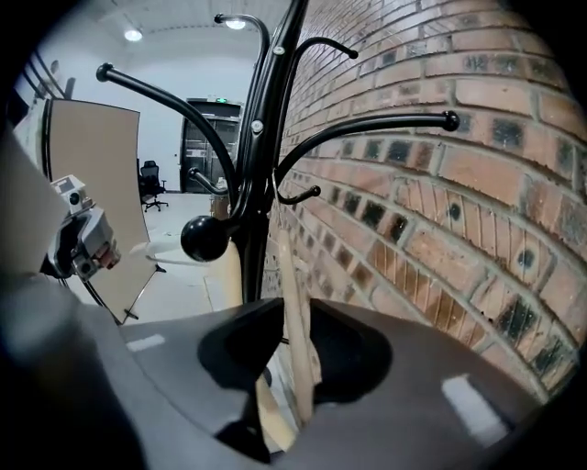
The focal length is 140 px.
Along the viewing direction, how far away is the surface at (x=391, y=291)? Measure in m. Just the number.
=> 0.204
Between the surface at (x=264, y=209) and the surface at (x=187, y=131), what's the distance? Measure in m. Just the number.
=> 5.870
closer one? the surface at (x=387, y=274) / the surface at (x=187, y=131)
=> surface at (x=387, y=274)
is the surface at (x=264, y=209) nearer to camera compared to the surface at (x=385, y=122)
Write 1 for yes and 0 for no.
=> 0
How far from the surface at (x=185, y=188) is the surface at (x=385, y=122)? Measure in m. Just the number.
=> 6.113
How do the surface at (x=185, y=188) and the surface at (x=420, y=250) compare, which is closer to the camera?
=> surface at (x=420, y=250)
